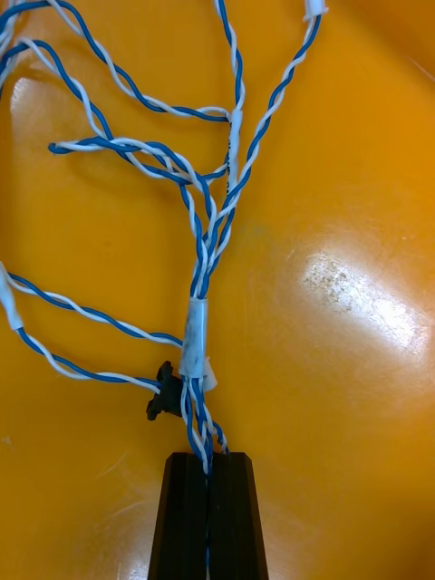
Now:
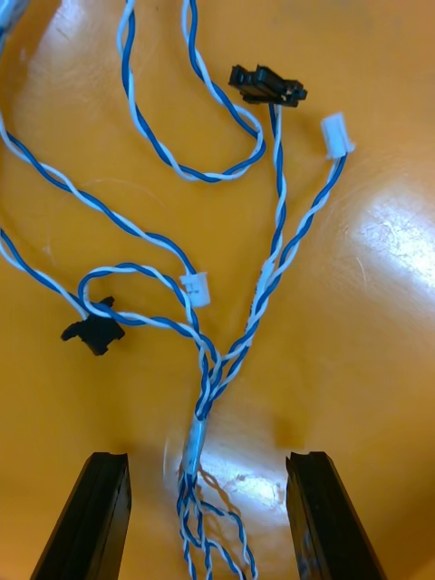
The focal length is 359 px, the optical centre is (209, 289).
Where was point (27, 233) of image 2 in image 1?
out of view
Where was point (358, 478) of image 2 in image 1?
out of view
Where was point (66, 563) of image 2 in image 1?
on the gripper
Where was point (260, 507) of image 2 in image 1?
out of view
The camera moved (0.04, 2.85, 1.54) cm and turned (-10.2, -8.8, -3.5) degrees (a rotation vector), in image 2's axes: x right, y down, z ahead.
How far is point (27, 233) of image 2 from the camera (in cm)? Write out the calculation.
In image 1: out of view, so can't triangulate
Depth ≈ 8.6 cm
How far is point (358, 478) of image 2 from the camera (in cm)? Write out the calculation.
In image 1: out of view, so can't triangulate
Depth ≈ 11.5 cm
